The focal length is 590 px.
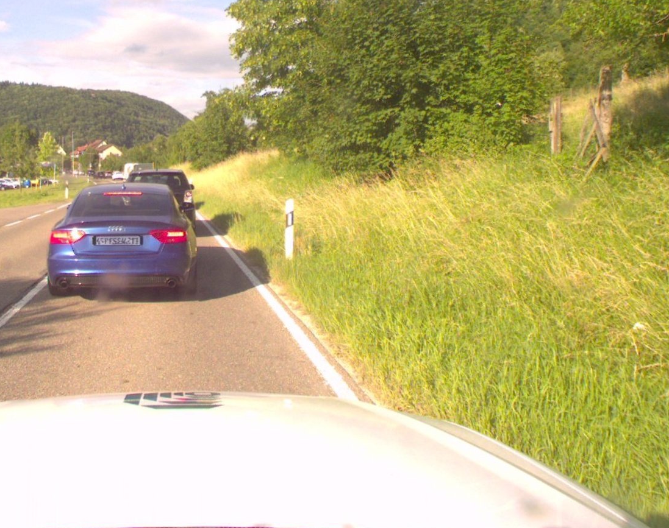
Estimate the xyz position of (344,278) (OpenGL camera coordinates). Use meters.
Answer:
(0.04, -0.16, -7.63)

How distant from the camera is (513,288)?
6.52m

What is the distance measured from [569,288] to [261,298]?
3.06 m

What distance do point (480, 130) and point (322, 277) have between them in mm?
9609

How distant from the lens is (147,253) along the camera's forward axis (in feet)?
20.5

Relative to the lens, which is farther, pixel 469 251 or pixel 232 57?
pixel 232 57

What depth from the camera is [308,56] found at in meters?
19.9

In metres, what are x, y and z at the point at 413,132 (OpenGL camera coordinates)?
(2.09, 3.78, -17.98)

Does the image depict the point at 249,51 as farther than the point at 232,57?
No

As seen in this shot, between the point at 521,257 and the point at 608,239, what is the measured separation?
767mm

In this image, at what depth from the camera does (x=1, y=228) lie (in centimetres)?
1460

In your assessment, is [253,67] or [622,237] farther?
[253,67]

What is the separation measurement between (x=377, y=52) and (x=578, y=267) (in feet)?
40.9

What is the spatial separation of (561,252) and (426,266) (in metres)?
1.32

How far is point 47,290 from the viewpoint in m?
6.98

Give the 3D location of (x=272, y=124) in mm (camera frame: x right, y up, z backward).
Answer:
(-3036, 6605, -28456)

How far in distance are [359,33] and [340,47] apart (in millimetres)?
1388

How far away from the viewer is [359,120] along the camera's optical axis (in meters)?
18.7

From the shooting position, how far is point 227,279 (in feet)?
27.4

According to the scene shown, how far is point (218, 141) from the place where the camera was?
54457 mm

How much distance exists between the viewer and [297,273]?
8.30 meters

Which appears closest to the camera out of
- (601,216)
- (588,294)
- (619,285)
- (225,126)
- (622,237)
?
(588,294)

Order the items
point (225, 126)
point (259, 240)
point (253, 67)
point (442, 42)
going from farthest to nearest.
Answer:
point (225, 126), point (253, 67), point (442, 42), point (259, 240)
